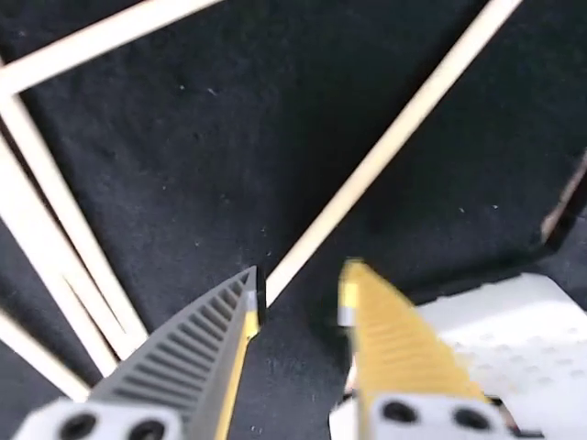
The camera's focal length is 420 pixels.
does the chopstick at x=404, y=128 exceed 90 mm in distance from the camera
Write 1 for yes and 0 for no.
1

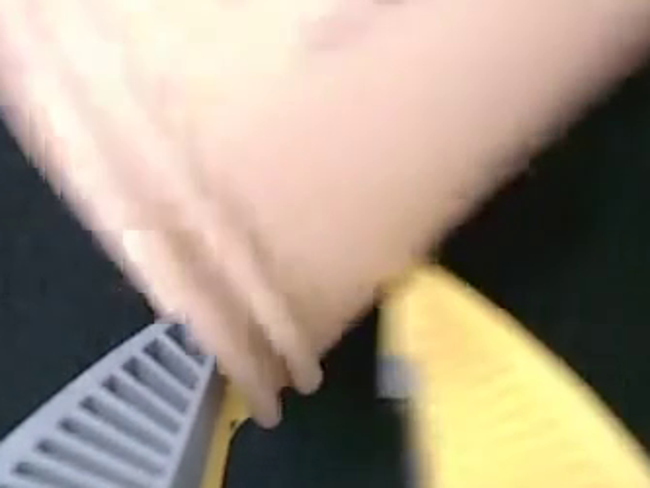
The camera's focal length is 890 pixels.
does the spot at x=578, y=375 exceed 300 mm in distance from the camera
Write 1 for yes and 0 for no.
0

